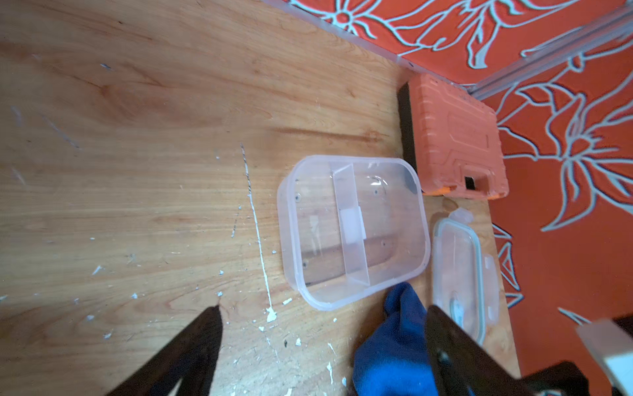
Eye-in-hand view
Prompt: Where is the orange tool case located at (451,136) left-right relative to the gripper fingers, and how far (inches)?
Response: right 8.9 in

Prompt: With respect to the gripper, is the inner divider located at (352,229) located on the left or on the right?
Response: right

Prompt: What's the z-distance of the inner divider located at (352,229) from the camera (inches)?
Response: around 12.1 in

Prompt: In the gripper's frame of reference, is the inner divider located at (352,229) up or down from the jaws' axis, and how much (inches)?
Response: down 3.7 in

